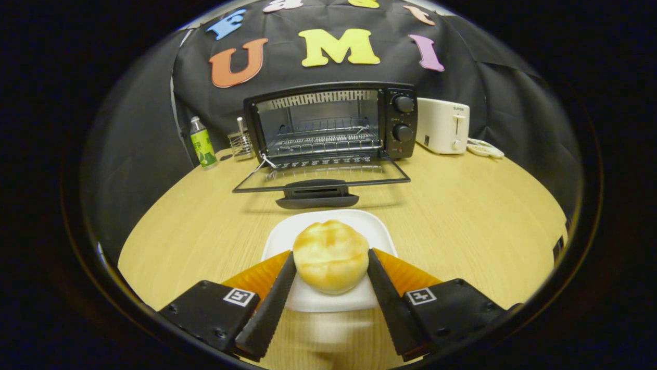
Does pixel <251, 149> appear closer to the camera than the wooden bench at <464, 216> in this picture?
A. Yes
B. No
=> B.
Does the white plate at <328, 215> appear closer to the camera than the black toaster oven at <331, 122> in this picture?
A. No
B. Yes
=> B.
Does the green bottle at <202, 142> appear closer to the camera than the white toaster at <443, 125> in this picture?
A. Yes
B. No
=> B.
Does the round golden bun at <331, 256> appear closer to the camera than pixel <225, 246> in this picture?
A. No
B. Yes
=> B.
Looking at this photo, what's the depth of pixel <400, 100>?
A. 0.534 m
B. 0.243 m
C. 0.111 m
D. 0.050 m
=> B.
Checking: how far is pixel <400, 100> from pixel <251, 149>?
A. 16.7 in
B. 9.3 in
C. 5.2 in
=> A.
